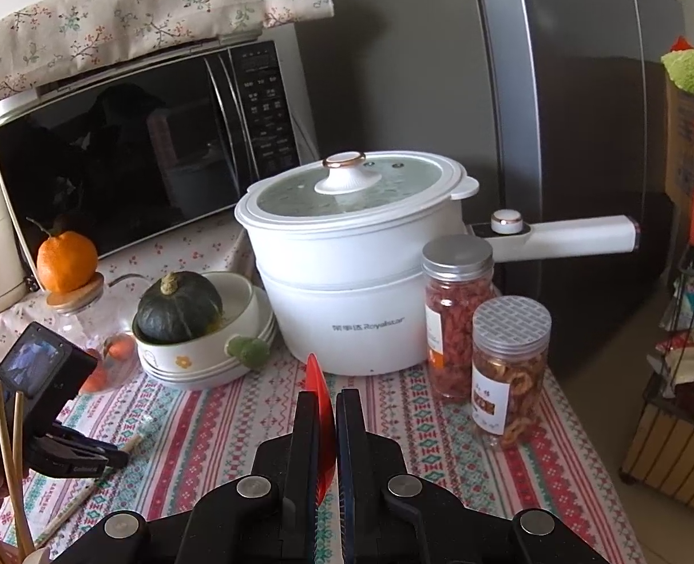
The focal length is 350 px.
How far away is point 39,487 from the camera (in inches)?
12.79

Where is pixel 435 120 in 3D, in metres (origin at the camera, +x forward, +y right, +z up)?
(0.631, 0.143, 0.256)

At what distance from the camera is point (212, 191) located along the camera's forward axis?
62.4 cm

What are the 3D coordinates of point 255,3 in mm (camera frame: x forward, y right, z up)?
(511, -129, 410)

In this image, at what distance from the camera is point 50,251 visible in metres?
0.41

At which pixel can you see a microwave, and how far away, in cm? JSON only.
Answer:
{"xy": [143, 155], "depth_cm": 54.5}

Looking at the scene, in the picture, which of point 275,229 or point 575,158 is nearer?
point 275,229

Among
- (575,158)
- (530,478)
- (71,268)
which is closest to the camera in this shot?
(530,478)

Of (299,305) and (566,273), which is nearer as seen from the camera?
(299,305)

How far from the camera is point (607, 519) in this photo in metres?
0.23

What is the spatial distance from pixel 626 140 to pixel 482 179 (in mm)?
351

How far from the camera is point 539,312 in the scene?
289mm

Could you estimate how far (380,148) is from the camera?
2.576ft

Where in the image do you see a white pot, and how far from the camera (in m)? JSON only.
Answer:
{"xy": [355, 258], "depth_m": 0.352}

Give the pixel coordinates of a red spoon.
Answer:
(318,389)

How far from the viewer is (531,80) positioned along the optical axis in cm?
45.0

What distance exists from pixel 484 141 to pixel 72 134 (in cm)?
58.4

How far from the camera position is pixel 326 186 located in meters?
0.42

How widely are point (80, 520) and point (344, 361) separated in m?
0.31

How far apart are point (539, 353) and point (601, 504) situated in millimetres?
136
